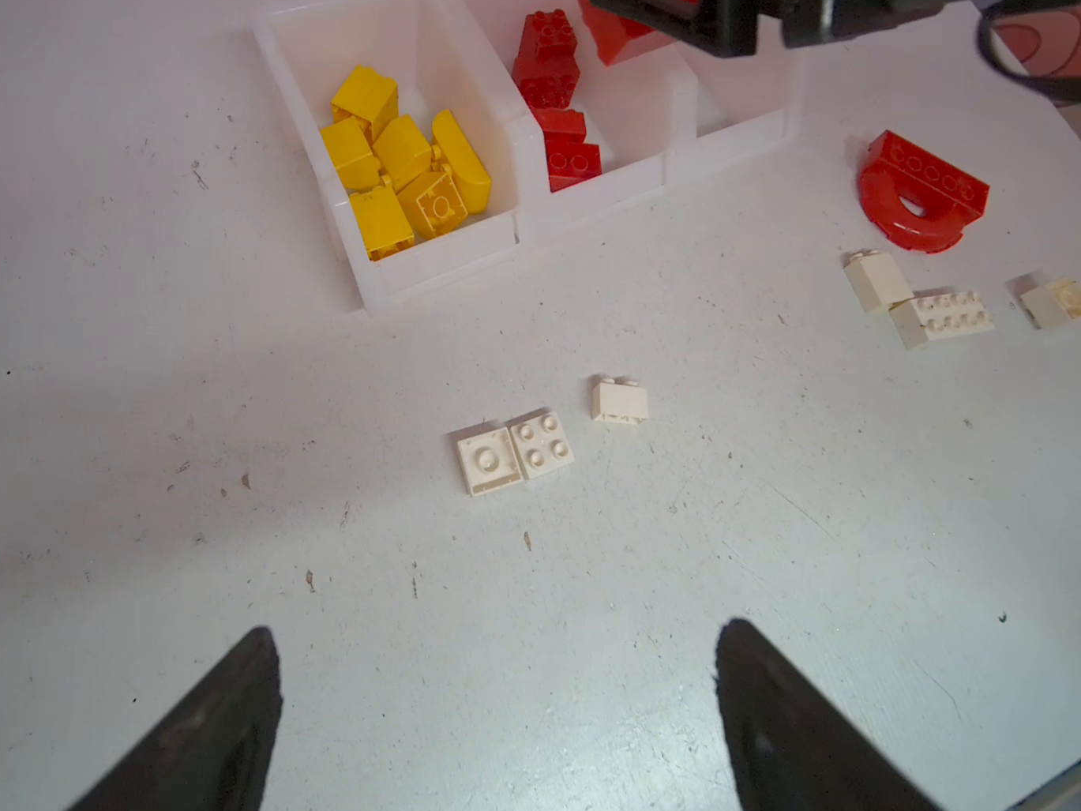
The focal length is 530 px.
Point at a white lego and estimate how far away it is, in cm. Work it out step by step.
Location: (937, 316)
Edges: (897, 327), (983, 306)
Apparent size = √((983 − 897)² + (327 − 306)²) = 89 px
Physical size ≈ 6.9 cm
Depth = focal length × physical size / apparent size = 530 × 6.9 / 89 = 41.1 cm
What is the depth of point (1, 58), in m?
0.37
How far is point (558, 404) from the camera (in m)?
0.35
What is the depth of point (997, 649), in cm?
33.4
